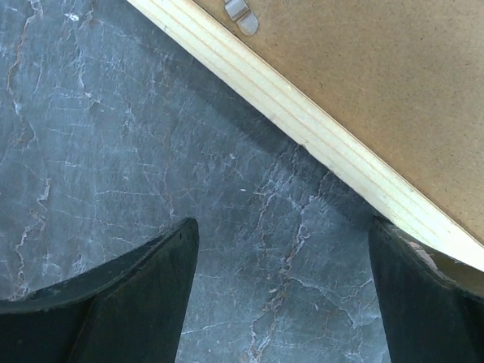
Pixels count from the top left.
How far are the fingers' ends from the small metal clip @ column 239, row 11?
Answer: Something like 8.6 centimeters.
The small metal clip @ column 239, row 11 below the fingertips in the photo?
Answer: No.
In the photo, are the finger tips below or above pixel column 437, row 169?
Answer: In the photo, the finger tips are below pixel column 437, row 169.
